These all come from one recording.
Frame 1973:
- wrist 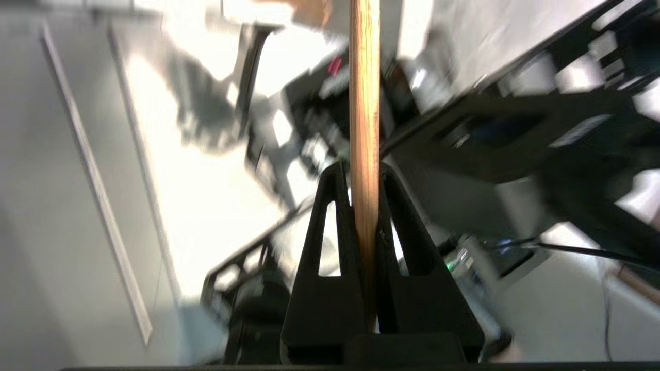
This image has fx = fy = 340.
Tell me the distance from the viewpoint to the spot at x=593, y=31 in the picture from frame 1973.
45.7 centimeters.
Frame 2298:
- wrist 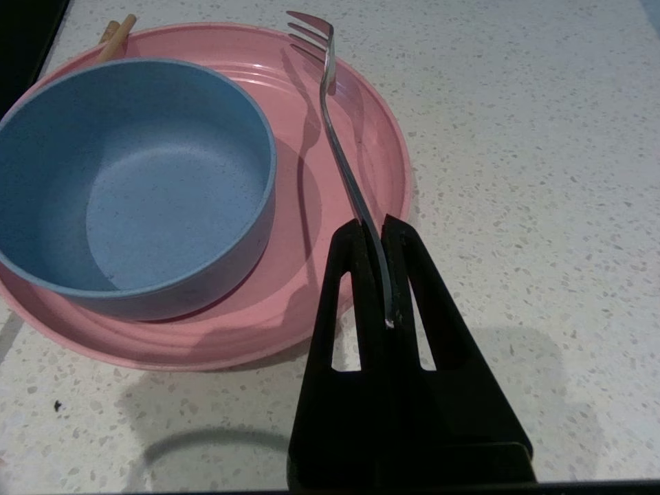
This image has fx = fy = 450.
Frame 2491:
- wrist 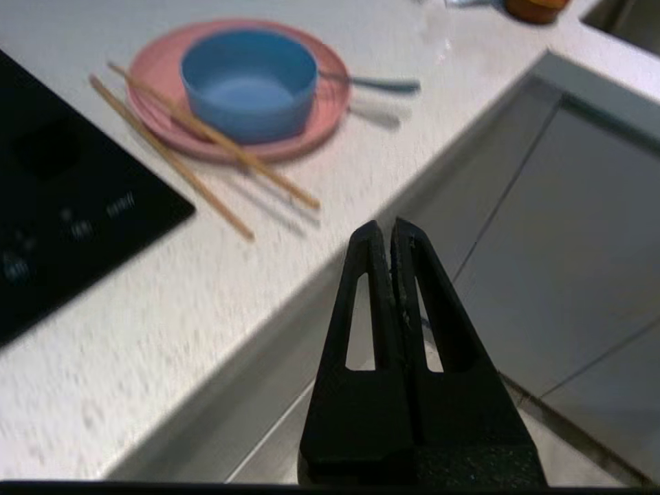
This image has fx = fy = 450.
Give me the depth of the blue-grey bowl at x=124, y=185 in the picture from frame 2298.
23.8 centimeters.
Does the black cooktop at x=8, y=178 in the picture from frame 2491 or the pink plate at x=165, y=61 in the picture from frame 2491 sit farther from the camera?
The pink plate.
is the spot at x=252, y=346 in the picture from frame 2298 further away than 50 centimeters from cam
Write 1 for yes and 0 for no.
0
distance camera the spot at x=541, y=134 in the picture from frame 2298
29.3 centimeters.
